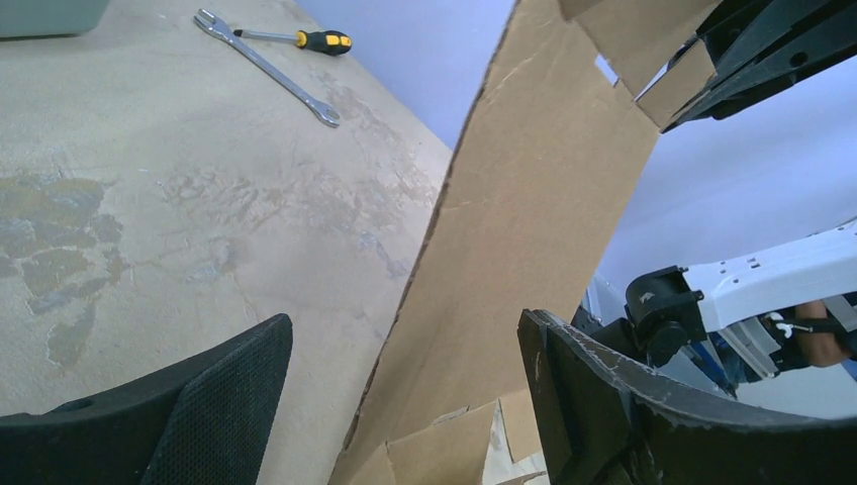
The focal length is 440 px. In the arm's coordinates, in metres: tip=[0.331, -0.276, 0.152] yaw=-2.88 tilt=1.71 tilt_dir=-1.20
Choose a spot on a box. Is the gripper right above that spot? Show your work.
Box: at (563, 126)
Going straight down, the gripper lands at: (242, 470)
Error right in the picture ≈ 0.021 m
Error up in the picture ≈ 0.063 m
Picture right, in the arm's axes = (cos(yaw), sin(yaw)) = (cos(-2.88), sin(-2.88)) = (-0.966, -0.259)
Picture up, in the arm's axes = (-sin(yaw), cos(yaw)) = (0.259, -0.966)
Move = error right · picture right + error up · picture up = 0.021 · (-0.966, -0.259) + 0.063 · (0.259, -0.966) = (-0.004, -0.066) m
Target = tip + move = (0.331, -0.276) + (-0.004, -0.066) = (0.327, -0.342) m
Length of the move = √((-0.004)² + (-0.066)²) = 0.066 m
Lined up (within 0.02 m)? 0.066 ≥ 0.02, so no
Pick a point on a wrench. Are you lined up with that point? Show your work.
Wrench: at (209, 22)
Going straight down, the gripper lands at: (242, 470)
Error right in the picture ≈ -0.185 m
Error up in the picture ≈ 0.385 m
Picture right, in the arm's axes = (cos(yaw), sin(yaw)) = (cos(-2.88), sin(-2.88)) = (-0.966, -0.259)
Picture up, in the arm's axes = (-sin(yaw), cos(yaw)) = (0.259, -0.966)
Move = error right · picture right + error up · picture up = -0.185 · (-0.966, -0.259) + 0.385 · (0.259, -0.966) = (0.278, -0.324) m
Target = tip + move = (0.331, -0.276) + (0.278, -0.324) = (0.609, -0.600) m
Length of the move = √(0.278² + (-0.324)²) = 0.427 m
Lined up (within 0.02 m)? 0.427 ≥ 0.02, so no
